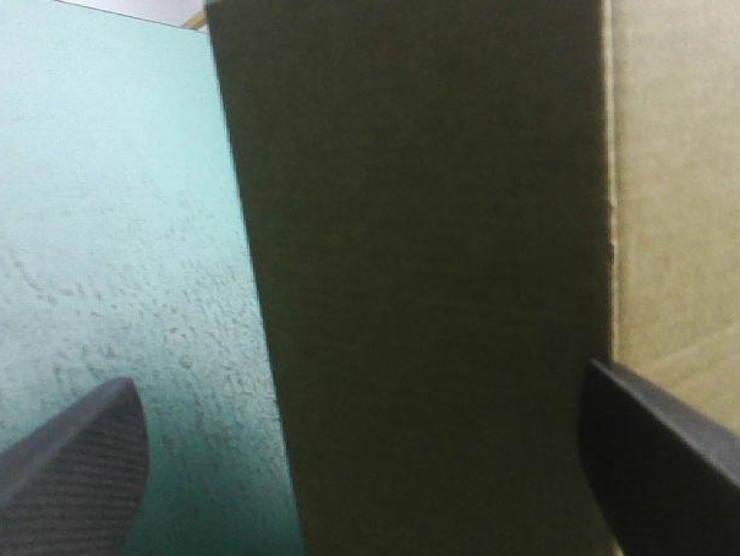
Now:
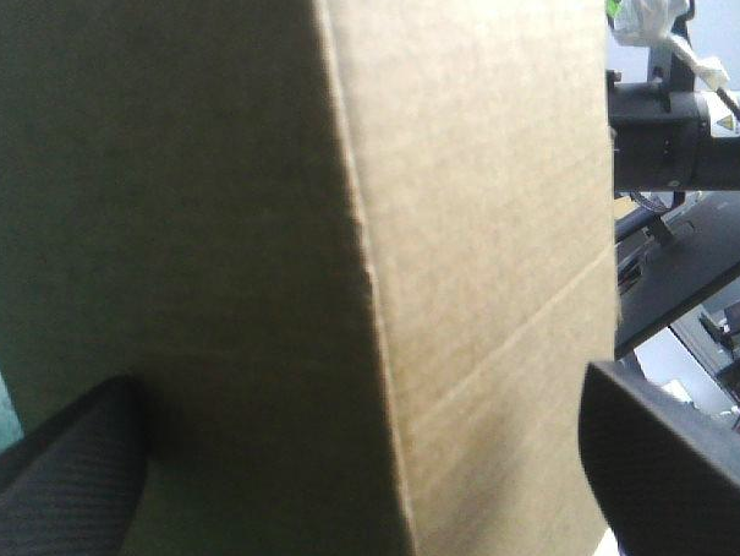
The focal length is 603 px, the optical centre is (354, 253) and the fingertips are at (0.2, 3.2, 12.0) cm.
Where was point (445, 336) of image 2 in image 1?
[671, 309]
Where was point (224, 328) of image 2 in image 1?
[476, 286]
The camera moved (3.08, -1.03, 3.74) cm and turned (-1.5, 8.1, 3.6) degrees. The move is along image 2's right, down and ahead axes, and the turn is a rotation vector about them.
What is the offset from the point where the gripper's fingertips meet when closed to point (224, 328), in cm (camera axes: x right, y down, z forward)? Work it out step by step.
Same point in image 1: (476, 286)
Lens distortion: small
Corrected for the turn = (476, 286) rotated by (1.5, -8.1, -3.6) degrees = (390, 265)
Disparity in x = 390 - 224 = 166 px
Pixels from centre = 390 - 354 = 36 px
Depth = (focal length · move right - pixels from centre · move ahead) / disparity = (603 · 3.08 - 36 · 3.74) / 166 = (1857.24 - 134.64) / 166 = 1722.6 / 166 = 10.4 cm
Right of the camera = (x - centre x) · depth / focal length = (224 - 354) · 10.4 / 603 = -2.2 cm
Down from the camera = (y - centre y) · depth / focal length = (328 - 253) · 10.4 / 603 = 1.3 cm
Offset = (right, down, depth) - fingertips = (-2.2, 1.3, 10.4) - (0.2, 3.2, 12.0) = (-2.4, -1.9, -1.6) cm
Between the fingers? no
